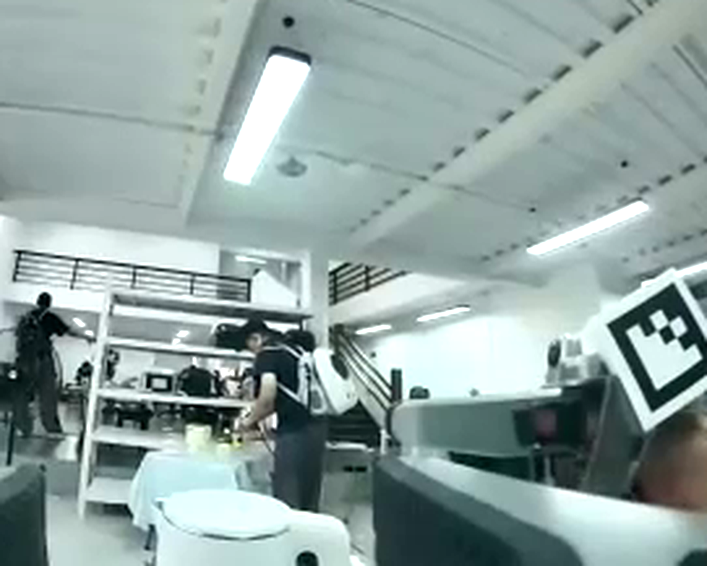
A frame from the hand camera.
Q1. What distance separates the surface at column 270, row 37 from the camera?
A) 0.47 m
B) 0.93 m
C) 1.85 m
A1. C) 1.85 m

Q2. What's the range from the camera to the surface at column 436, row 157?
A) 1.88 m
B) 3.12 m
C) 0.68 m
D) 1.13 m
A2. B) 3.12 m

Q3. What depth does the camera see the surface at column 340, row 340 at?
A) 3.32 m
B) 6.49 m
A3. B) 6.49 m

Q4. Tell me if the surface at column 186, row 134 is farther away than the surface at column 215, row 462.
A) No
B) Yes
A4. B) Yes

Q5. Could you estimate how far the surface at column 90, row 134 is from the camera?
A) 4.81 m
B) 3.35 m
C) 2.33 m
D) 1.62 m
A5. C) 2.33 m

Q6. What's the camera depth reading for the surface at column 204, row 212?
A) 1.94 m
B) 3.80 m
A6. B) 3.80 m

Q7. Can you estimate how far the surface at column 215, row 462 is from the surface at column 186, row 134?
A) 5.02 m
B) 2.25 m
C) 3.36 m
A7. B) 2.25 m

